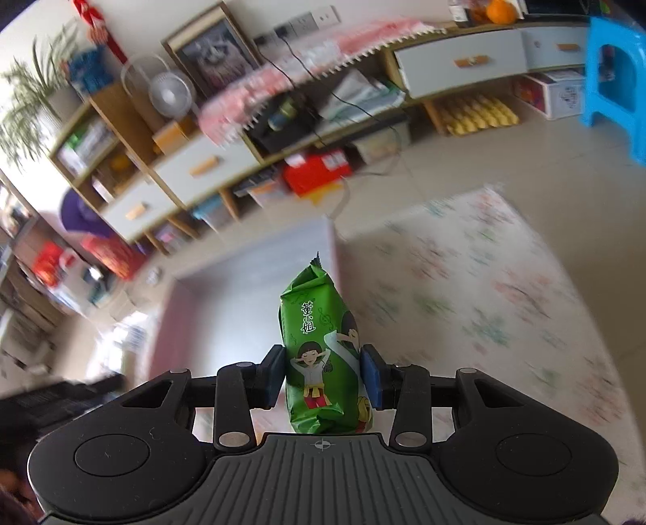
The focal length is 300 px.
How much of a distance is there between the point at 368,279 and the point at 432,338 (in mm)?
95

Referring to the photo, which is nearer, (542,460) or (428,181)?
(542,460)

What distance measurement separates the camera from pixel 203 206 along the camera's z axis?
1092mm

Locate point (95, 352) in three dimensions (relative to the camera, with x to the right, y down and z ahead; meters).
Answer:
(-0.463, 0.149, 0.469)

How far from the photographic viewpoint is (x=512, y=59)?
24.17 inches

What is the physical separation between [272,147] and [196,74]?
0.45 metres

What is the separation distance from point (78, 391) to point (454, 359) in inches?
11.29

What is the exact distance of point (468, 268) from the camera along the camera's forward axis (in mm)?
261

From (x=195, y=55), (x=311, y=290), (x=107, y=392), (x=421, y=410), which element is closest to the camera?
(x=421, y=410)

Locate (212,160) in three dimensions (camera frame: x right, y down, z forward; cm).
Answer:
(-37.0, -39.4, 90.1)

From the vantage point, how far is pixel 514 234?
0.841ft

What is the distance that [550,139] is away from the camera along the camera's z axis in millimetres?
702

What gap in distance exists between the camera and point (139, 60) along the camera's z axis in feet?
2.43

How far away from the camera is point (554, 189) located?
0.60 metres

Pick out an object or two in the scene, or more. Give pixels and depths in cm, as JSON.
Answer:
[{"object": "green snack packet", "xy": [321, 355], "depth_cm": 11.7}]

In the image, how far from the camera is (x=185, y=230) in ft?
3.79

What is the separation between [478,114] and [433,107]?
0.20 metres
